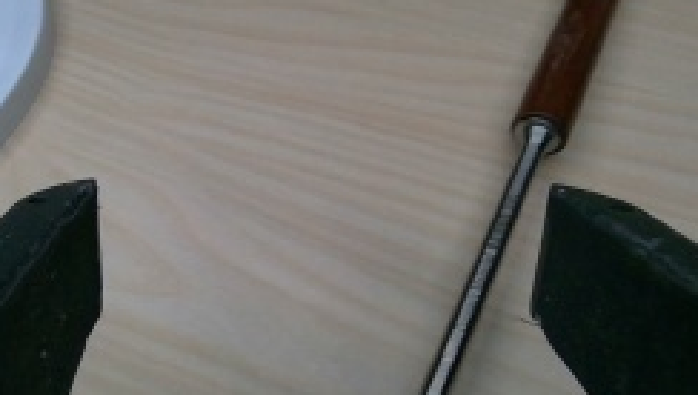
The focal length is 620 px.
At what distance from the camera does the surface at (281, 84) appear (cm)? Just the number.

23

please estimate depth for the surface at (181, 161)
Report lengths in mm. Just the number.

206

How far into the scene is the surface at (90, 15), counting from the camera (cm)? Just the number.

25

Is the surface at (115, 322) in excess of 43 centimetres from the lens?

no

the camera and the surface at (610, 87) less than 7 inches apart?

no

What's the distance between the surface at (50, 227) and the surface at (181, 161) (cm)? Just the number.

13

